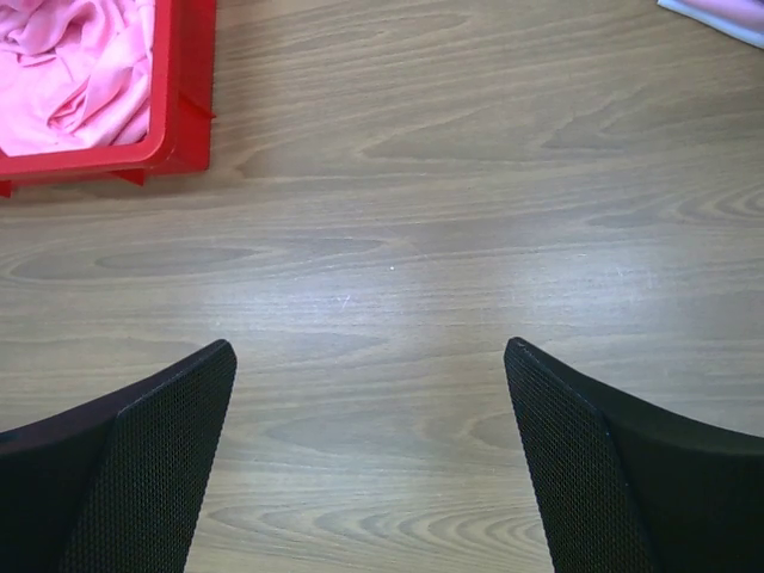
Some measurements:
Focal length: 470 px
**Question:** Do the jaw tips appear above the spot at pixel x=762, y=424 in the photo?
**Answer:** yes

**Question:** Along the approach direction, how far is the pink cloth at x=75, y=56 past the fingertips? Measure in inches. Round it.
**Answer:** roughly 14 in

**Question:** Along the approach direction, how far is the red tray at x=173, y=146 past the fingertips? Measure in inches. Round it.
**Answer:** roughly 8 in

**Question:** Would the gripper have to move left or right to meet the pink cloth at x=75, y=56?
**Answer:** left

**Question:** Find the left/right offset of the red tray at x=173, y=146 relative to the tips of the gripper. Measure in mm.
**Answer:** left 138 mm

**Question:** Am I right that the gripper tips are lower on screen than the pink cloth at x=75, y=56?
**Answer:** yes

